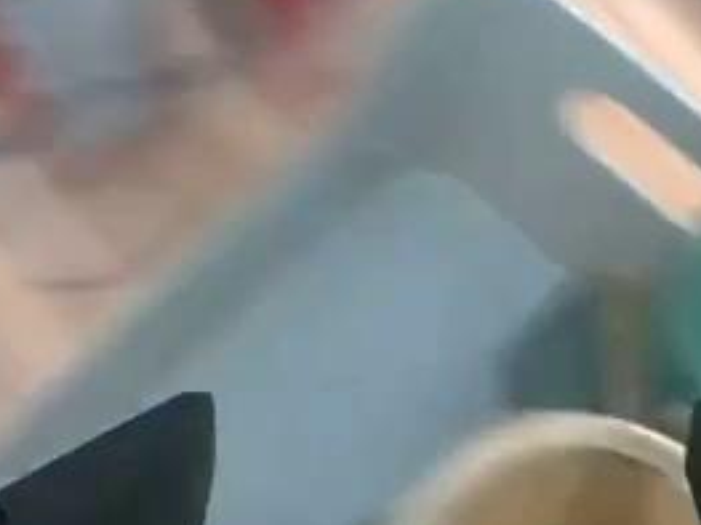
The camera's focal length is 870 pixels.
Question: Is the grey bin near (345, 331) less than 100 mm out from the lens?
A) Yes B) No
Answer: B

Question: What's the z-distance of point (486, 235) from the camera?
A) 1360 mm B) 768 mm C) 434 mm D) 245 mm
Answer: D

Question: How far into the scene is point (78, 417), counting from the camera?
A) 219 mm B) 474 mm
Answer: A

Question: what's the real distance the grey bin near (345, 331) to point (78, 417)
A) 14 mm B) 24 mm C) 71 mm D) 41 mm
Answer: C

Question: What's the z-distance of point (254, 438) from the camera?
A) 222 mm B) 390 mm
Answer: A

